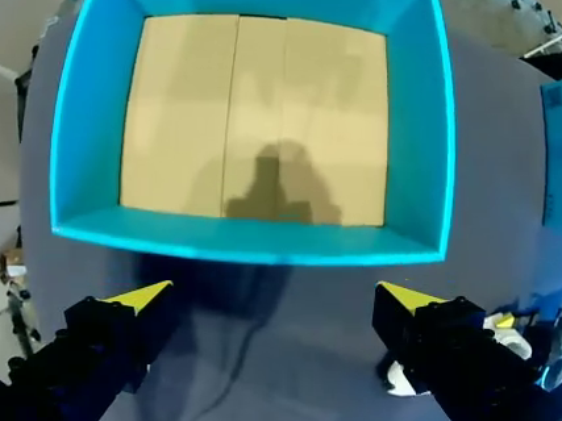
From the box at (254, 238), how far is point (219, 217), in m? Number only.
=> 0.100
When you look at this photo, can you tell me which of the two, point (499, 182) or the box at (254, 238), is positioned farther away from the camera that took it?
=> point (499, 182)
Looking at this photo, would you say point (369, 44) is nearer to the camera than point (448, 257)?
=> yes
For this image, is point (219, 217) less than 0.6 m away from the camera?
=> yes
